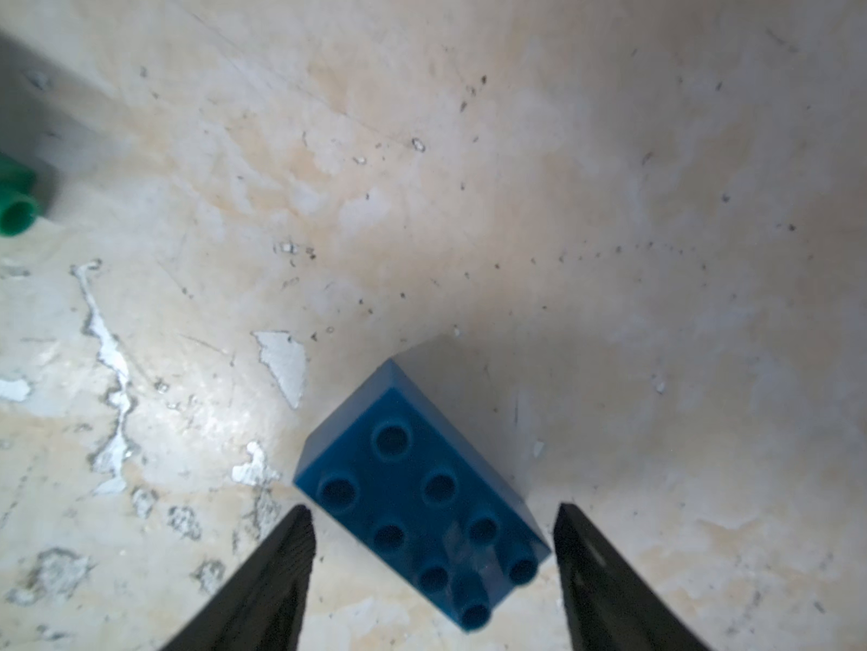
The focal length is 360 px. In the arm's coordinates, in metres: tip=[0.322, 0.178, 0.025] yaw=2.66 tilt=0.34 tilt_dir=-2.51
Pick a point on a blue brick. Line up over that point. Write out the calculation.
Blue brick: pixel (388, 468)
Going straight down, the gripper lands at: (426, 524)
Error right in the image ≈ -0.010 m
Error up in the image ≈ 0.019 m
Image right, in the arm's axes = (cos(yaw), sin(yaw)) = (cos(2.66), sin(2.66)) = (-0.886, 0.463)
Image up, in the arm's axes = (-sin(yaw), cos(yaw)) = (-0.463, -0.886)
Move = error right × image right + error up × image up = -0.010 × (-0.886, 0.463) + 0.019 × (-0.463, -0.886) = (0.000, -0.021) m
Target = tip + move = (0.322, 0.178) + (0.000, -0.021) = (0.322, 0.157) m
Length of the move = √(0.000² + (-0.021)²) = 0.021 m
Lined up to begin with (within 0.02 m)? 0.021 ≥ 0.02, so no
